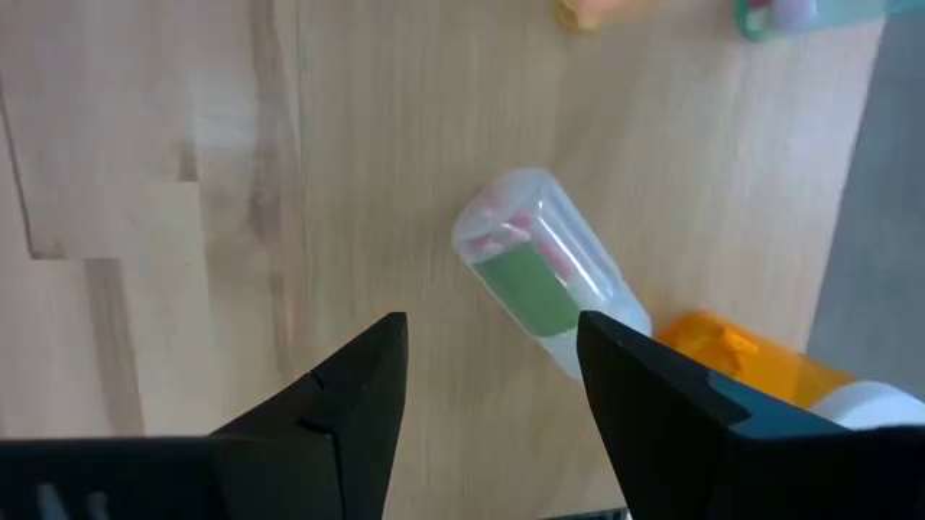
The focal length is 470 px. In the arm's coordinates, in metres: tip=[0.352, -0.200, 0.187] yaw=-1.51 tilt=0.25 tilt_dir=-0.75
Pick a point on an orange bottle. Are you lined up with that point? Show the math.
Orange bottle: pixel (711, 340)
Going straight down, the gripper lands at: (464, 283)
Error right in the picture ≈ 0.090 m
Error up in the picture ≈ -0.022 m
Picture right, in the arm's axes = (cos(yaw), sin(yaw)) = (cos(-1.51), sin(-1.51)) = (0.061, -0.998)
Picture up, in the arm's axes = (-sin(yaw), cos(yaw)) = (0.998, 0.061)
Move = error right · picture right + error up · picture up = 0.090 · (0.061, -0.998) + (-0.022) · (0.998, 0.061) = (-0.016, -0.091) m
Goal = tip + move = (0.352, -0.200) + (-0.016, -0.091) = (0.336, -0.291) m
Length of the move = √((-0.016)² + (-0.091)²) = 0.092 m
Lined up (within 0.02 m)? 0.092 ≥ 0.02, so no
